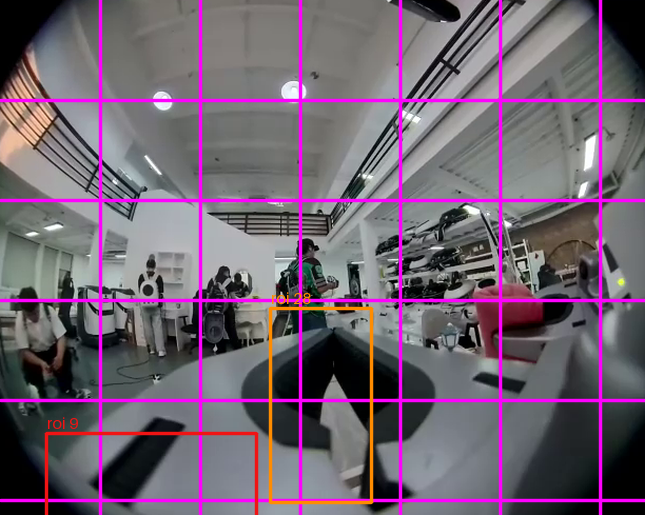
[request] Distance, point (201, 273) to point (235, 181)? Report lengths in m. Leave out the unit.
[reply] 4.27
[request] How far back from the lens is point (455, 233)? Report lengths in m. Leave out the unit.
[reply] 1.48
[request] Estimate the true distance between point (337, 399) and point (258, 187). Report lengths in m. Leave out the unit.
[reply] 7.04
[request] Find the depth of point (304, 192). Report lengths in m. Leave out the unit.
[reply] 6.43
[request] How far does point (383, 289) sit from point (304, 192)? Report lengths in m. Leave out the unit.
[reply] 5.28
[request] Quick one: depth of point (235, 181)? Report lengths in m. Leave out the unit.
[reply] 5.46
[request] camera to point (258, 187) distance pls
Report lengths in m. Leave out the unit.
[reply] 6.01
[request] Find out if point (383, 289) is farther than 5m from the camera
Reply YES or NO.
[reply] NO.
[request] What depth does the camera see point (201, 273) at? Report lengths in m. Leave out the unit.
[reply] 2.90
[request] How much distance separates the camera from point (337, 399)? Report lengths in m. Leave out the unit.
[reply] 0.43
